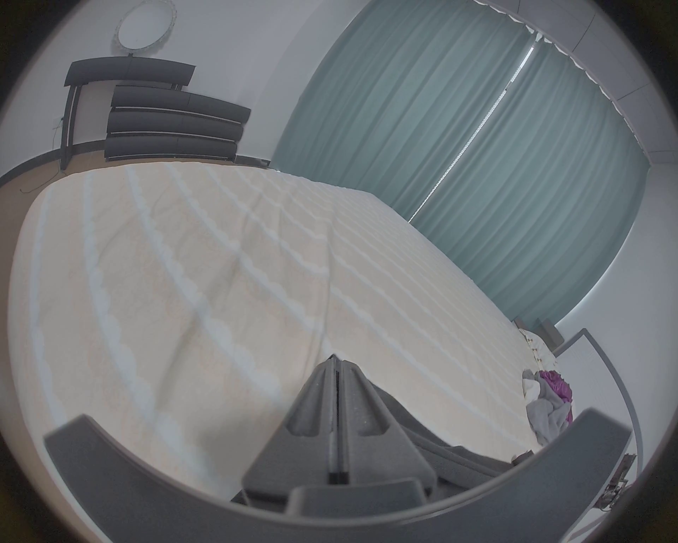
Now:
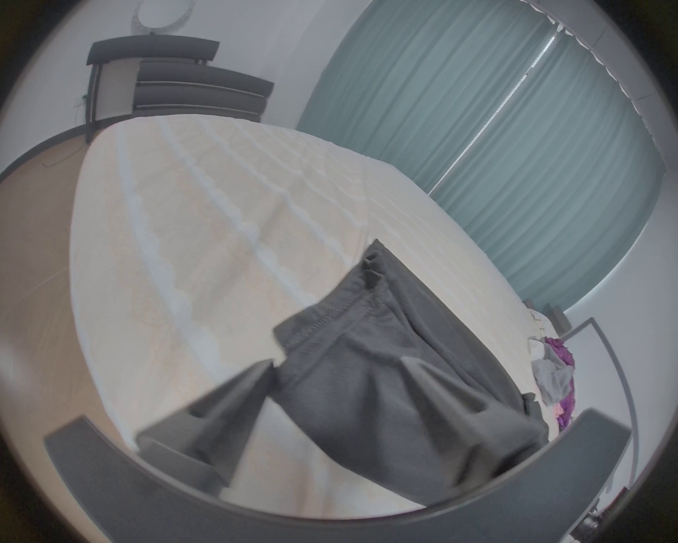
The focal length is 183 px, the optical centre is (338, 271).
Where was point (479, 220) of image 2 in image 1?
[464, 242]
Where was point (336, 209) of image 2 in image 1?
[280, 306]
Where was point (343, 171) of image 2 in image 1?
[306, 221]
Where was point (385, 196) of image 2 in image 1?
[359, 246]
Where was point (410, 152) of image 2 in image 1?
[390, 175]
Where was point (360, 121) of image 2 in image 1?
[338, 145]
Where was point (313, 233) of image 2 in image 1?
[235, 372]
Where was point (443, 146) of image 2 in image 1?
[424, 168]
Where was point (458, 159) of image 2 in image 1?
[439, 180]
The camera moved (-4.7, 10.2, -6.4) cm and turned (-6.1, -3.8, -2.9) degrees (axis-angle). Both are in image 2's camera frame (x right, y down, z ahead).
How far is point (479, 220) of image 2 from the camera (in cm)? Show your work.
In image 1: (464, 242)
Lens distortion: too large to triangulate
Estimated depth ~ 121.6 cm
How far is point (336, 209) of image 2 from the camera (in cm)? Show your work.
In image 1: (280, 306)
Lens distortion: small
Corrected for the turn = (280, 306) rotated by (6.1, 3.8, 2.9) degrees = (293, 283)
Shift in y = 283 - 209 = 74 px
Pixels from centre = 283 - 271 = 12 px
Depth = (focal length * move down - pixels from centre * move ahead) / shift = (183 * 10.2 - 12 * (-6.4)) / 74 = (1866.6 - (-76.8)) / 74 = 1943.4 / 74 = 26.3 cm
